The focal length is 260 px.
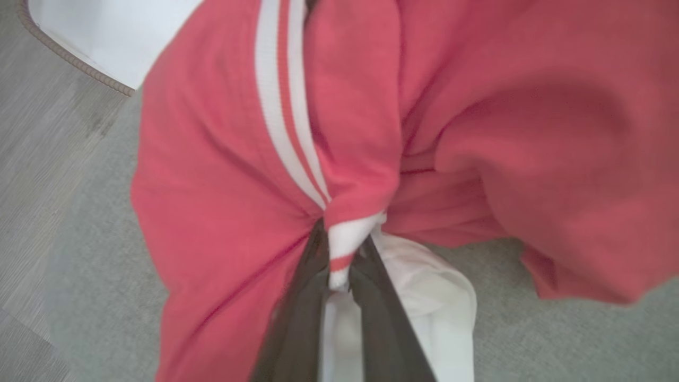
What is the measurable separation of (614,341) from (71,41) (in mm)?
582

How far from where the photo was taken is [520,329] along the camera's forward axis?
0.354 ft

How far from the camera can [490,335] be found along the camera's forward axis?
0.351ft

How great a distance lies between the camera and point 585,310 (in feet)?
0.351

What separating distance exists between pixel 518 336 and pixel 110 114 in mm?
605

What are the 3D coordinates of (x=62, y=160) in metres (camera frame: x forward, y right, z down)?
(0.418, -0.472, -0.071)

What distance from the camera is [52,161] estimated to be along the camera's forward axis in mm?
416

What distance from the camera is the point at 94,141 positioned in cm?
42.4

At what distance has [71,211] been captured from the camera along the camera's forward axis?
11.9 cm

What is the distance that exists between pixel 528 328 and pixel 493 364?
0.022 m

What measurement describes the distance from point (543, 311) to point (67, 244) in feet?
0.719

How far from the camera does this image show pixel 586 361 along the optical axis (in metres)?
0.107

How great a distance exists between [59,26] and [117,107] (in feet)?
0.465

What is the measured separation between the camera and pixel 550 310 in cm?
10.7

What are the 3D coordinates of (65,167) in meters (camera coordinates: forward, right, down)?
(0.419, -0.467, -0.059)

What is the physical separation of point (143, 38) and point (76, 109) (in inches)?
7.75

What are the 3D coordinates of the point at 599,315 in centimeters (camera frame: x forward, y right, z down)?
(10.7, 11.4, 5.0)

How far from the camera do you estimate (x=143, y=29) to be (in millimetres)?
358
